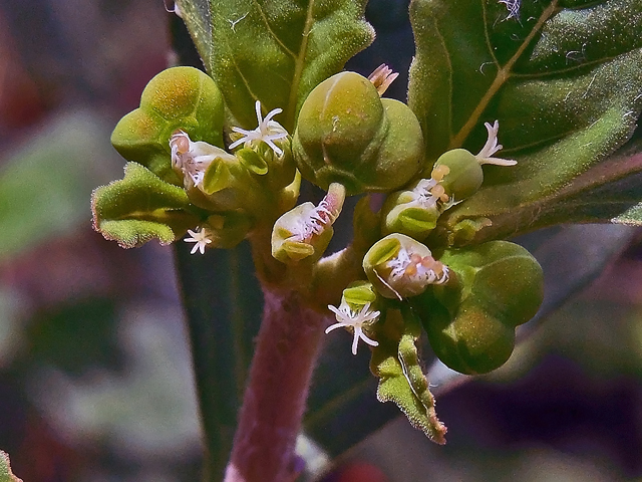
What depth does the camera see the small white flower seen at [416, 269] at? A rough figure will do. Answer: 34 millimetres
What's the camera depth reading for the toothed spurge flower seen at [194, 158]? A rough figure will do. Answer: 36 millimetres
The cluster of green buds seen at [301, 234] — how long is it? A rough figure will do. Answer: 15 millimetres
